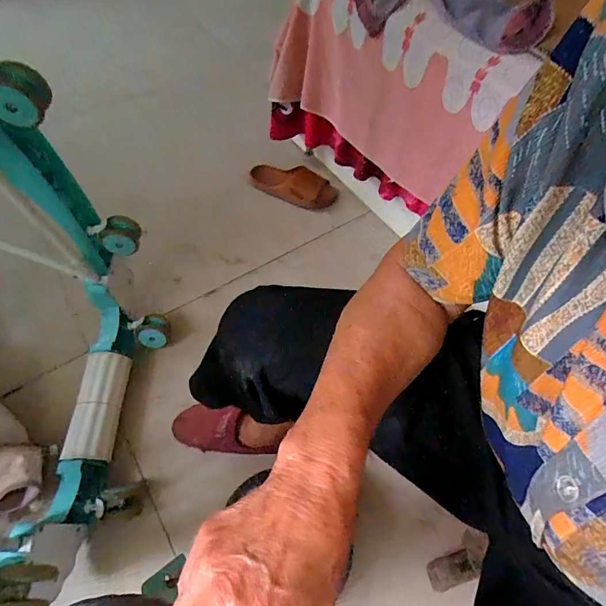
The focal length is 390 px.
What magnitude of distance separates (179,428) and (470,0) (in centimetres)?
88.2

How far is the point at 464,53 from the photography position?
24.18 inches

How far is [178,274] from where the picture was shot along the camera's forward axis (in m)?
0.82

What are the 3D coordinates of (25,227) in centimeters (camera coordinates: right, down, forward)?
(-40.9, -11.2, 57.2)

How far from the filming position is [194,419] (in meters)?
0.68

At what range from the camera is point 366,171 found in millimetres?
937

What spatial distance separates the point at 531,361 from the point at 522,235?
8.8 cm

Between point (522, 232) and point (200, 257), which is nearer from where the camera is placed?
point (522, 232)

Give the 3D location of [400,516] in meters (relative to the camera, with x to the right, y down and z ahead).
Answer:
(0.162, 0.355, 0.652)

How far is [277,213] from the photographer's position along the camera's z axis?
98.9 centimetres

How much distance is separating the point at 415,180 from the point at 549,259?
1.870 ft

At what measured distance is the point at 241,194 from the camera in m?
1.00

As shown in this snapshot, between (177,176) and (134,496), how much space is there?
89.6 cm

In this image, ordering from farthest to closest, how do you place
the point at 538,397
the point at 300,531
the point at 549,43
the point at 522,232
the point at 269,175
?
1. the point at 269,175
2. the point at 549,43
3. the point at 538,397
4. the point at 522,232
5. the point at 300,531

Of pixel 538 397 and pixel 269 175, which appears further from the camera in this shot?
pixel 269 175

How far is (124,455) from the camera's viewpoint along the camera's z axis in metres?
0.66

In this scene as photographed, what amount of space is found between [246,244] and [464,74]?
21.49 inches

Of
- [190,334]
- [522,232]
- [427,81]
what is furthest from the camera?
[190,334]

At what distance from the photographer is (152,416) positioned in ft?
2.34

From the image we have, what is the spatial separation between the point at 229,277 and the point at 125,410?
1.138 ft

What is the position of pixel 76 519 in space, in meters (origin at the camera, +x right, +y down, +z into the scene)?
(-0.333, 0.318, 0.574)

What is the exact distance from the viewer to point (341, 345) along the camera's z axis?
0.30m

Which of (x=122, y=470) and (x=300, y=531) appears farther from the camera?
(x=122, y=470)
